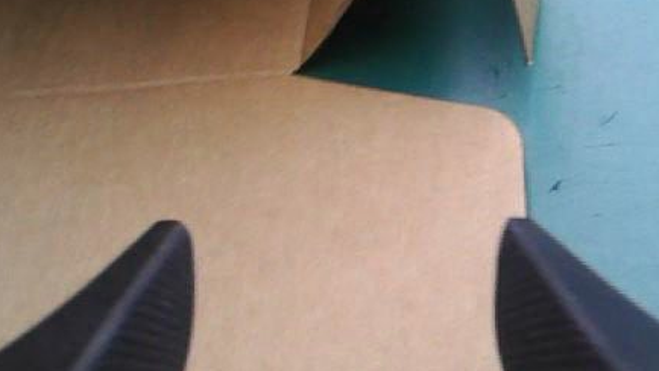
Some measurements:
Input: How far is the point at <301, 233> from me, looking through this camera in cm? A rough figure will do.
Output: 27
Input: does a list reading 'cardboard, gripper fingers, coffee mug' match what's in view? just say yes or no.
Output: no
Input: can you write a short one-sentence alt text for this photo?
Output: two dark ridged gripper fingers hover over brown cardboard flaps on a teal surface.
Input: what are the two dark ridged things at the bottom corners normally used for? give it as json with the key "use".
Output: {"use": "gripping and holding objects"}
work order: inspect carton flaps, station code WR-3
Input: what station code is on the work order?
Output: the station code is WR-3.
Input: Suppose you drive the end effector forward by 30 cm. Would you still come up short of the box at <151, 174>? Answer yes or no.
Output: no
